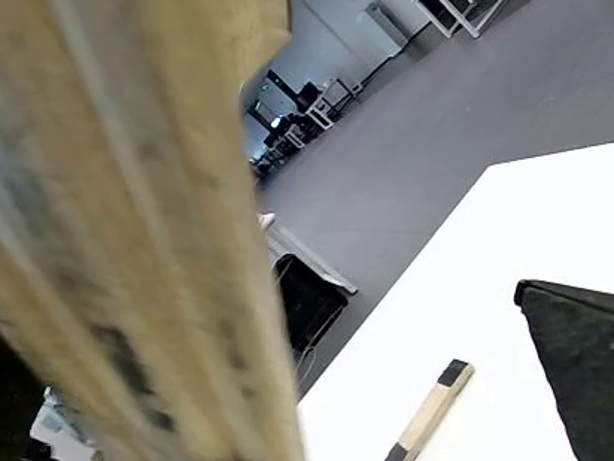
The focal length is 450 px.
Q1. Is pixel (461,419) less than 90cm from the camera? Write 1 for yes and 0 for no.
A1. 1

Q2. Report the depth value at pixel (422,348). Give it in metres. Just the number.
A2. 0.543

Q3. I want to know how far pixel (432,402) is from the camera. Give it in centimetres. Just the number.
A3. 43.5

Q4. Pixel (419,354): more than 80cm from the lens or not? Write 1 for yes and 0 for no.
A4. 0

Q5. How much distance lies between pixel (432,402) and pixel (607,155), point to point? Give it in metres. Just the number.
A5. 0.333

